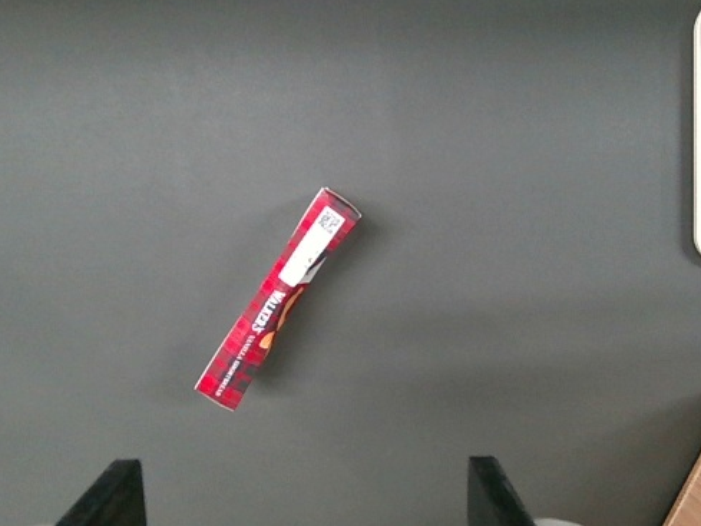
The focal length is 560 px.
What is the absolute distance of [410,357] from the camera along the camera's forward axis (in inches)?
22.98

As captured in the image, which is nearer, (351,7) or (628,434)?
(351,7)

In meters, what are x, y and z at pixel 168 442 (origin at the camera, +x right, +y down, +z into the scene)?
(-0.196, 0.193, 0.589)

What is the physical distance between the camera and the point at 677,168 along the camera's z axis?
0.57 meters

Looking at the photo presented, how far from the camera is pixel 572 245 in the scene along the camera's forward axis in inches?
22.50

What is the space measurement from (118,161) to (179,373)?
0.23 m

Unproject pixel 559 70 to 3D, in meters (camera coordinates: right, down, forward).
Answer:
(0.203, -0.186, 0.548)

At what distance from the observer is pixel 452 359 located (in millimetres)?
585

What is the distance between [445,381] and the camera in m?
0.59

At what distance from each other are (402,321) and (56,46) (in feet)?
1.42

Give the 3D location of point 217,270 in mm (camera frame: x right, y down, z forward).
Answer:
(-136, 8, 565)

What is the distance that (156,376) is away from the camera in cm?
57.9

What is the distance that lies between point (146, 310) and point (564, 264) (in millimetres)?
432

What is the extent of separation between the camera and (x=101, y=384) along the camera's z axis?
1.896 feet

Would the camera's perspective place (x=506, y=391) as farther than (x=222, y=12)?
Yes

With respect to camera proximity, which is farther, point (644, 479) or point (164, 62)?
point (644, 479)

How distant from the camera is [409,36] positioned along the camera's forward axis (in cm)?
54.1

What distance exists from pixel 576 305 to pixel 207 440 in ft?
1.37

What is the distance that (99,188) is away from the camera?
0.55 metres

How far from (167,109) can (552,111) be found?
377 millimetres

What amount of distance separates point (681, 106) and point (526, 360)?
0.29 meters
